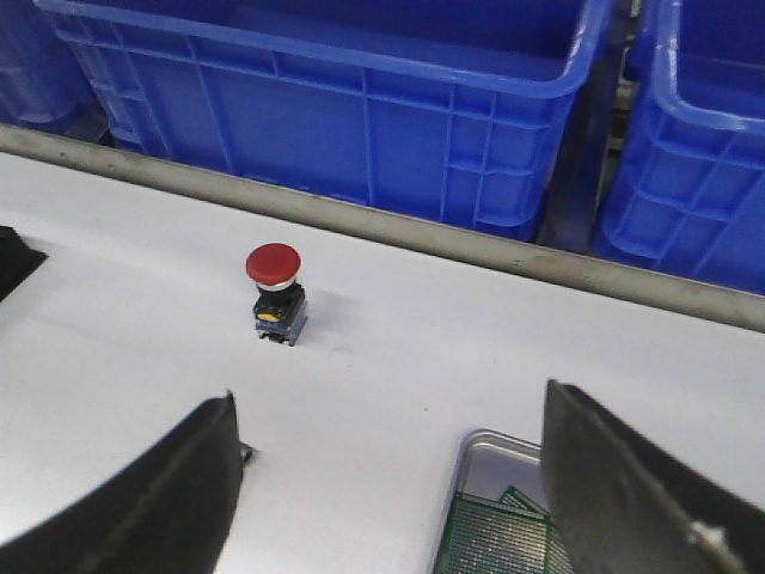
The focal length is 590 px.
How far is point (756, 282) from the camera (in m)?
0.446
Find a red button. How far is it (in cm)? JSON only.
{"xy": [275, 262], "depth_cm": 40.9}
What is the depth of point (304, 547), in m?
0.352
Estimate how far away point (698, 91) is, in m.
0.598
